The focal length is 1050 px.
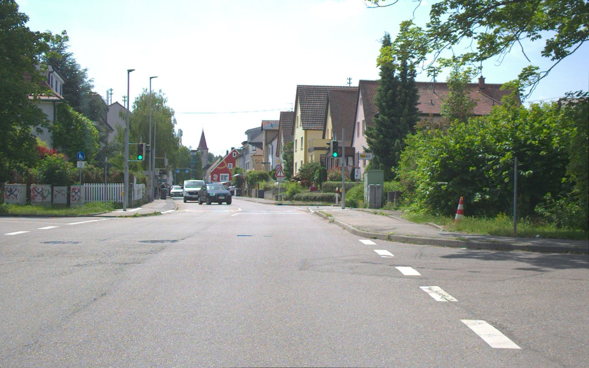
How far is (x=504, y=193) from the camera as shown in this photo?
94.4ft

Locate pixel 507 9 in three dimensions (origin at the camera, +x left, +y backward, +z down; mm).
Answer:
(-4905, -23971, -3859)

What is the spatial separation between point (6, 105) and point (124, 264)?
31.1 m

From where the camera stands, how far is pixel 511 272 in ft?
53.0

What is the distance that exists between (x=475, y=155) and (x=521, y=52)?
5.30 m

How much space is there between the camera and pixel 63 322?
33.5 feet

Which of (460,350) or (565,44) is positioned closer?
(460,350)

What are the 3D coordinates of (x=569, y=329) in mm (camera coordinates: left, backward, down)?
(-2718, -10310, 1451)

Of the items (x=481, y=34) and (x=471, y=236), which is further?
(x=481, y=34)

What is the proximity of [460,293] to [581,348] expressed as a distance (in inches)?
161

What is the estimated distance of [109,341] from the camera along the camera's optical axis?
29.9 ft

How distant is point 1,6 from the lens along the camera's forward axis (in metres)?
40.8

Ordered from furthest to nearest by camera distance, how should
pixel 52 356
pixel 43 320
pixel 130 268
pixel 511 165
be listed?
pixel 511 165 → pixel 130 268 → pixel 43 320 → pixel 52 356

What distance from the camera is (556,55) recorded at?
2518 centimetres

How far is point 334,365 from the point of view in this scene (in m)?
8.23

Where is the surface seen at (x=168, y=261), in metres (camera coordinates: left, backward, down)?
(2.01, -17.11, 1.31)

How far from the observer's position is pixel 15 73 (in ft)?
136

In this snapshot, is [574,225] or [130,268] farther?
[574,225]

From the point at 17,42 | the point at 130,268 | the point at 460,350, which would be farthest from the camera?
the point at 17,42

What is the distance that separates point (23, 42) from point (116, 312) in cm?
3438

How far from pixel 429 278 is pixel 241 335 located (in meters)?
6.26

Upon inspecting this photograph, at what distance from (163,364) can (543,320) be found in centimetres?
455

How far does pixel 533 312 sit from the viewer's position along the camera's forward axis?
11.5 metres
